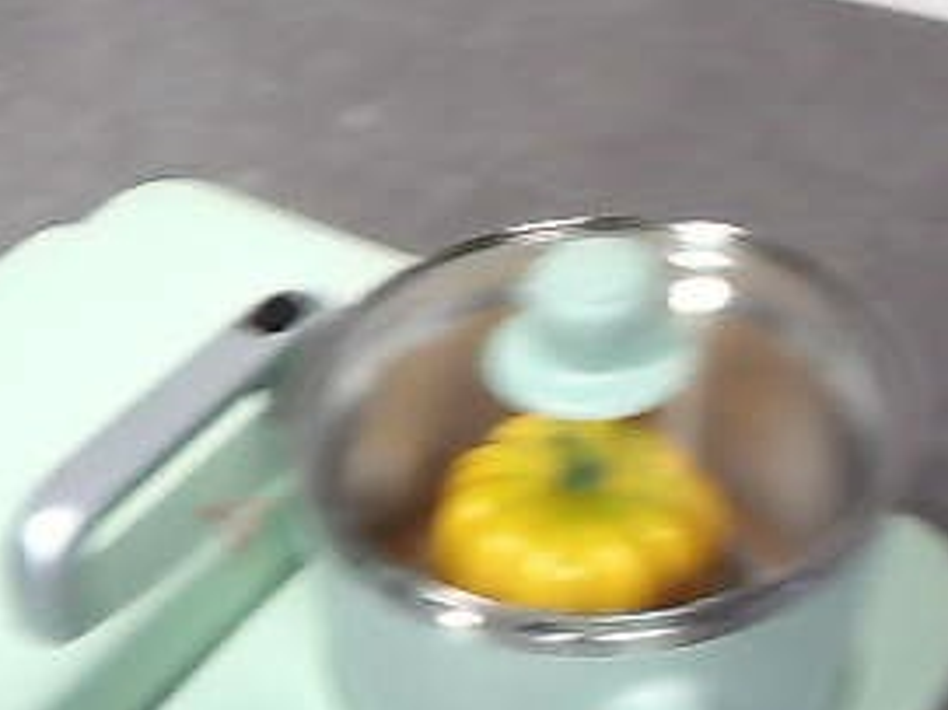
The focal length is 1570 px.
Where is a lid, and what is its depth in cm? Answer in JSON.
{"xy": [673, 449], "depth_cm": 44.8}
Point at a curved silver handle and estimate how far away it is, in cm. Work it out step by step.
Position in the image: (236, 361)
Edge pixels: (23, 614), (236, 319)
Span in pixels = sqrt((236 - 23)^2 + (614 - 319)^2) = 364 px
True span: about 11.3 cm
Distance = focal length * true span / span in pixels = 1570 * 11.3 / 364 = 48.7 cm
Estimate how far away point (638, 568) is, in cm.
42.6
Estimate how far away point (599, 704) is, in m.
0.380
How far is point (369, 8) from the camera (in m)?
0.858
